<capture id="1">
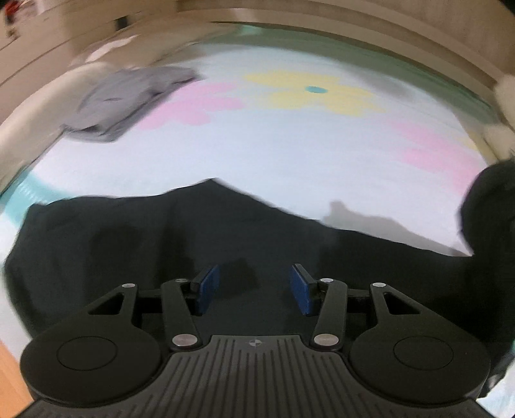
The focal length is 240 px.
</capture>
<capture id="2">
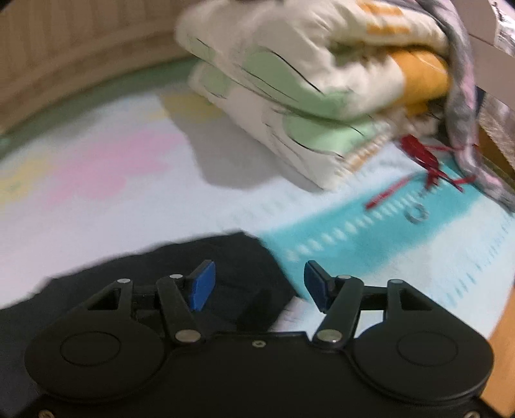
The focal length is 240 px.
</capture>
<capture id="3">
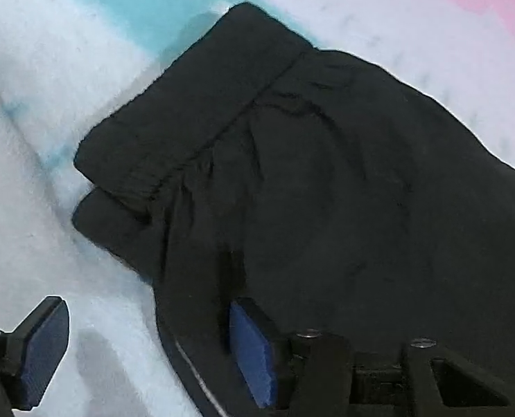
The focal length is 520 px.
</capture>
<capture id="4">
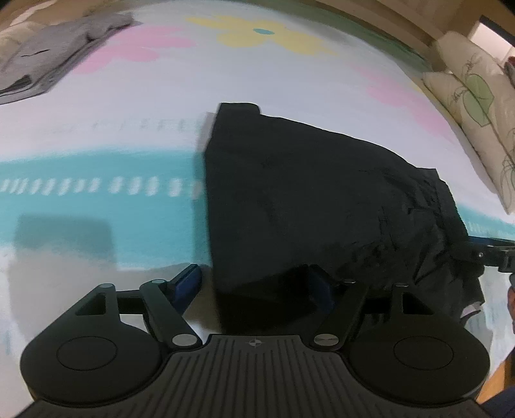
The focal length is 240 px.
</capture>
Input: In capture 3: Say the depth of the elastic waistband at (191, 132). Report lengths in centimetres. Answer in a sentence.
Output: The camera depth at the elastic waistband at (191, 132) is 20.0 centimeters.
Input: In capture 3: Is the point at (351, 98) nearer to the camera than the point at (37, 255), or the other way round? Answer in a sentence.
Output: Out of the point at (37, 255) and the point at (351, 98), closest to the camera is the point at (37, 255).
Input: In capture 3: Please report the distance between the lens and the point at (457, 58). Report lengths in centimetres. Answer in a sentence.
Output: From where the picture was taken, the point at (457, 58) is about 35.1 centimeters away.
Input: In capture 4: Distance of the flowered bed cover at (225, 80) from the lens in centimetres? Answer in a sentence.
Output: The picture puts the flowered bed cover at (225, 80) at a depth of 28.4 centimeters.
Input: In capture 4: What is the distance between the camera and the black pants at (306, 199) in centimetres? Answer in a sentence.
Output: From where the picture was taken, the black pants at (306, 199) are about 17.6 centimeters away.
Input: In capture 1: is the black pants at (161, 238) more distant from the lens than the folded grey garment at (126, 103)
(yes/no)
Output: no
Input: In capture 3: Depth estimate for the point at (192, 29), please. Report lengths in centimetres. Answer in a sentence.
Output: The distance between the lens and the point at (192, 29) is 26.1 centimeters.
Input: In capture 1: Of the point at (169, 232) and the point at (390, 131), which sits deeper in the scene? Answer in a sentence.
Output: Of the pair the point at (169, 232) and the point at (390, 131), the one farther out is the point at (390, 131).
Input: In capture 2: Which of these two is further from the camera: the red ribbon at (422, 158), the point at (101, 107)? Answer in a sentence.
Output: Between the red ribbon at (422, 158) and the point at (101, 107), the object deeper in the scene is the point at (101, 107).
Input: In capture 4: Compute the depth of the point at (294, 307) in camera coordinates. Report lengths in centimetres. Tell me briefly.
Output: The point at (294, 307) sits 13.9 centimeters from the camera.
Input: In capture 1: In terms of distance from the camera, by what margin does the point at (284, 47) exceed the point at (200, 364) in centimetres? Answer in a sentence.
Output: Depth-wise, the point at (284, 47) exceeds the point at (200, 364) by 66.4 centimeters.
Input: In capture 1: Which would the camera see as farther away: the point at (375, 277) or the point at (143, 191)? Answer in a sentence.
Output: Comparing the point at (375, 277) with the point at (143, 191), the object at greater depth is the point at (143, 191).
